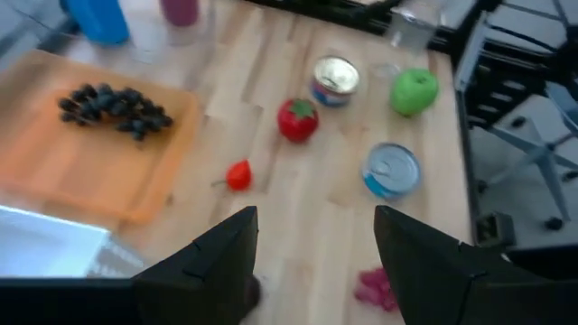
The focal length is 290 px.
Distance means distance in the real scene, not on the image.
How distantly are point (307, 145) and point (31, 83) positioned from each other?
0.424m

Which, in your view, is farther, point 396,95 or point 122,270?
point 396,95

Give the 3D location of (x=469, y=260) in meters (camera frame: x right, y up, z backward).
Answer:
(0.040, -0.022, -0.066)

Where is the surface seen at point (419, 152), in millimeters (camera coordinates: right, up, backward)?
(224, 23, -509)

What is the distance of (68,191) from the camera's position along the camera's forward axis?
0.385 meters

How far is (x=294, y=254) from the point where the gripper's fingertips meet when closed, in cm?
30.0

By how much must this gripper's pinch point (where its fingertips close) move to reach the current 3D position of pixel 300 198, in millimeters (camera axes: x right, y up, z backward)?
(3, -30, -323)

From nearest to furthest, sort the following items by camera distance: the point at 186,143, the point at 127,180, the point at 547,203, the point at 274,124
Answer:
the point at 127,180, the point at 186,143, the point at 274,124, the point at 547,203

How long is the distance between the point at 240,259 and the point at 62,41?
2.010 ft

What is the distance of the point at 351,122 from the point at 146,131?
0.332 m

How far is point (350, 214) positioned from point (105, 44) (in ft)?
1.684

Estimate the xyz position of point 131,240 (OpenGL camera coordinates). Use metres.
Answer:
(-0.203, -0.096, -0.369)

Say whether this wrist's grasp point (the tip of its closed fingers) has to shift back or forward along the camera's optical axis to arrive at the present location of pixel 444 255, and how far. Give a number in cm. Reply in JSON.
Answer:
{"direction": "back", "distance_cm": 4.2}

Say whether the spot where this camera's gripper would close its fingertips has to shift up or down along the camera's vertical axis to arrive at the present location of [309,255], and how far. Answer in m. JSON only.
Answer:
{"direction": "down", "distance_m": 0.103}

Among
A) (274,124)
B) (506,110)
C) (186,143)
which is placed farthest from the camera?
(506,110)

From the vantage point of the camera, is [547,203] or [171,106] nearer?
[171,106]

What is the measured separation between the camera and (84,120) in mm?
424

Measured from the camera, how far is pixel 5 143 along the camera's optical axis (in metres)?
0.403

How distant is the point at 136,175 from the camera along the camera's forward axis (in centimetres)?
41.0

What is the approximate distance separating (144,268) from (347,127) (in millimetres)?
372

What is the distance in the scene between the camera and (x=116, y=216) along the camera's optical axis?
1.247 ft

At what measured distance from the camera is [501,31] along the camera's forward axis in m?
0.696

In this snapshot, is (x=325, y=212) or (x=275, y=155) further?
(x=275, y=155)

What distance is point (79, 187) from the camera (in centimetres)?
39.0

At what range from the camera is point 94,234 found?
269mm

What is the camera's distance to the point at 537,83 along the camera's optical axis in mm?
671

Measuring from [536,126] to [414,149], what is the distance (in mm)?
1835
